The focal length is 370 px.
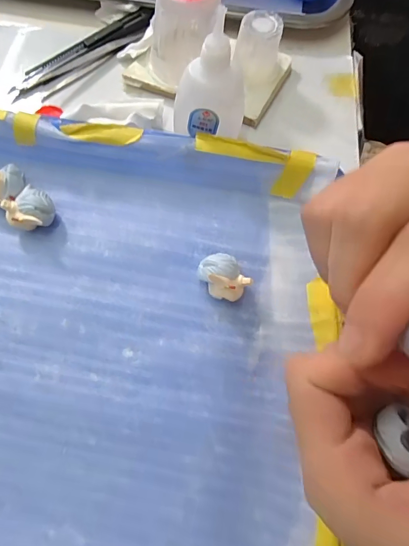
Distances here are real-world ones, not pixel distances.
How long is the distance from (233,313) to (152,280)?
0.168 feet

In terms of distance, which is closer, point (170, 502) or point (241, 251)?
point (170, 502)

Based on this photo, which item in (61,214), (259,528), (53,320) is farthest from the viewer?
(61,214)

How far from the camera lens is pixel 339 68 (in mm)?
290

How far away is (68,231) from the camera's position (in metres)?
0.225

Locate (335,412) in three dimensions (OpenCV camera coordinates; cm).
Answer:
(4.1, 4.4, 12.9)

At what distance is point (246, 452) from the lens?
19.8 centimetres

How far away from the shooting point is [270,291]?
0.223m

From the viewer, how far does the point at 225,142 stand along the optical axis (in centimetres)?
22.3

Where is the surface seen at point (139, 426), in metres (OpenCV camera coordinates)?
(-0.035, 0.078, 0.197)

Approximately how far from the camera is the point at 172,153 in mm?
223

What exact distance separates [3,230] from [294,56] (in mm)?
256

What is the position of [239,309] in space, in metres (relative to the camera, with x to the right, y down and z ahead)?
(0.019, 0.020, 0.221)

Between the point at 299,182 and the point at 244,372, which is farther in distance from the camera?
the point at 299,182

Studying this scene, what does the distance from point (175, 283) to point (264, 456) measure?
99 mm

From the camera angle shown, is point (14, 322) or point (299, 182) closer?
point (14, 322)

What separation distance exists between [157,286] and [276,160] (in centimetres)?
10.5

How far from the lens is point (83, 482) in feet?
0.623

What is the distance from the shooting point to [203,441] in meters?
0.199

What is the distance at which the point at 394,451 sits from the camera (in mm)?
136

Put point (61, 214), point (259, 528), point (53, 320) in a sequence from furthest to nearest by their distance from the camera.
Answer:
point (61, 214) > point (53, 320) > point (259, 528)

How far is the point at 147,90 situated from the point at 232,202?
0.379 feet

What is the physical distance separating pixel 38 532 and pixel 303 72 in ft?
1.104
